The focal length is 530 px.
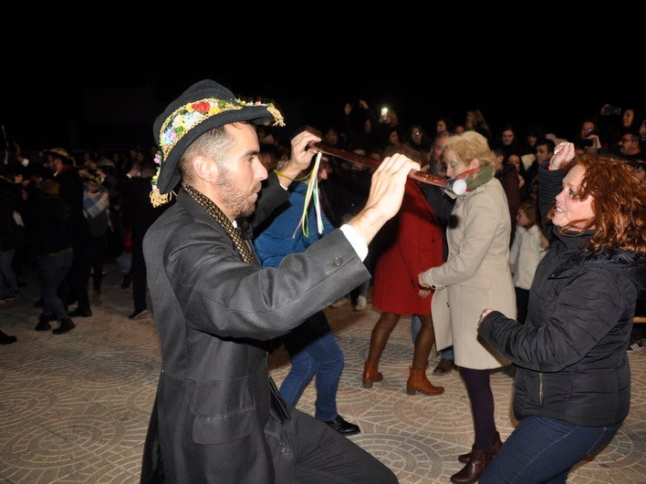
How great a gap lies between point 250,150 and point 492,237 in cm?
199

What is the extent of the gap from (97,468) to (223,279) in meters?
2.93

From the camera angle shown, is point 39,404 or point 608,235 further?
point 39,404

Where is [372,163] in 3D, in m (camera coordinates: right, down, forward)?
(0.18, -0.28, 1.89)

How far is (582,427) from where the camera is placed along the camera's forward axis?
2171 millimetres

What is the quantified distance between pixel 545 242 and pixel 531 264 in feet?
1.45

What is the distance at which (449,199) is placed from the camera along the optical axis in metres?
4.70

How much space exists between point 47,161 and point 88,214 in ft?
3.10

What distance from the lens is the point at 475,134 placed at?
3.68m

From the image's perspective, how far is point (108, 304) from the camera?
25.2 ft

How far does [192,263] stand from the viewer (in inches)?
63.3

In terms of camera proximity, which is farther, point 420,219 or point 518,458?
point 420,219

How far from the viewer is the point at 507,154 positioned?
870 centimetres

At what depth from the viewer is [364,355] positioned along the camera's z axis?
5.57m

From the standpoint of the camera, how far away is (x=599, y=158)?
7.64 ft

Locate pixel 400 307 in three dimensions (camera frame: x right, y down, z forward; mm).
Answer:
(653, 556, 4447)

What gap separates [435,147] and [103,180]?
576 centimetres

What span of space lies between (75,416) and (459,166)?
3693 millimetres

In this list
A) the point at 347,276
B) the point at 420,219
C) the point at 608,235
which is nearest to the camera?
the point at 347,276

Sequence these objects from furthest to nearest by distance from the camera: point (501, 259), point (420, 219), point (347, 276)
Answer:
point (420, 219) → point (501, 259) → point (347, 276)

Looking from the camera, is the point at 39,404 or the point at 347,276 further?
the point at 39,404

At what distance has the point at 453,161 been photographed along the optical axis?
3641 millimetres

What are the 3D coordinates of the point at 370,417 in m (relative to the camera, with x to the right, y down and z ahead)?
(0.39, 1.42, 4.27)
